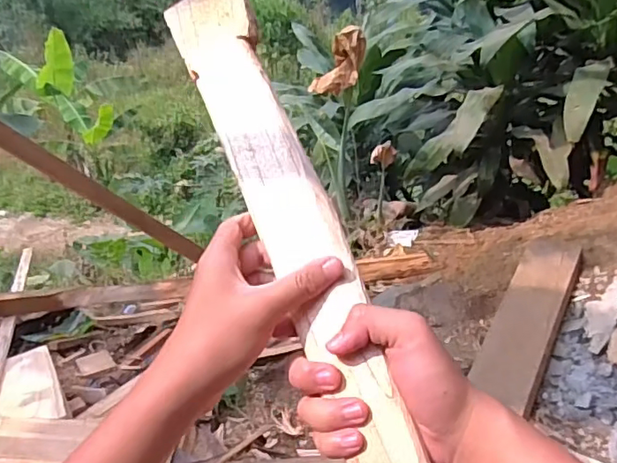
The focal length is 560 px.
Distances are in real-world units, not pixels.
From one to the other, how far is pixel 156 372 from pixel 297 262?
11.9 centimetres

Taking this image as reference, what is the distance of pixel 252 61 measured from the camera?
17.37 inches

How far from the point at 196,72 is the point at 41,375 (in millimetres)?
999

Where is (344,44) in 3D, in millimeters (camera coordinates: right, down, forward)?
(101, -525, 1563)

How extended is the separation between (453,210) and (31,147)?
4.931ft

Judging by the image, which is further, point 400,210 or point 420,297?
point 400,210

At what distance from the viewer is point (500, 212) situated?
214.4 cm

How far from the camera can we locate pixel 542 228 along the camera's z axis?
1567mm

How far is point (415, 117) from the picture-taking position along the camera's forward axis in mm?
2406

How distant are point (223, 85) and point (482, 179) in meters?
1.693

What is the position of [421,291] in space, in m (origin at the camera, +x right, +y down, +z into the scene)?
(0.270, 0.143, 1.328)

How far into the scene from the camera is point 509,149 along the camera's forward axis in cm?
201.3

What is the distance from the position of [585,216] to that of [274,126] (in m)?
1.420

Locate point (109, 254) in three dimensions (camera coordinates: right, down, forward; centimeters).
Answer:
(-83.9, 9.7, 234.0)

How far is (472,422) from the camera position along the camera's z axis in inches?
13.13

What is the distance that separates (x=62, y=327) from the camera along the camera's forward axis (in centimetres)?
156.0

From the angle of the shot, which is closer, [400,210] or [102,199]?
[102,199]

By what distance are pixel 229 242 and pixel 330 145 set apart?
1.534 meters

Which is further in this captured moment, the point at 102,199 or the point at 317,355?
the point at 102,199

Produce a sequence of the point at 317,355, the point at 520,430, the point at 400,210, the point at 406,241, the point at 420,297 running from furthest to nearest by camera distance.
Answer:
1. the point at 400,210
2. the point at 406,241
3. the point at 420,297
4. the point at 317,355
5. the point at 520,430

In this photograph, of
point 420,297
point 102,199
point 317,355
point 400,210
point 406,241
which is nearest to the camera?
point 317,355

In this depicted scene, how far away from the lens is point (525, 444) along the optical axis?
0.322 metres

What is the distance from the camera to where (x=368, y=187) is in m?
2.611
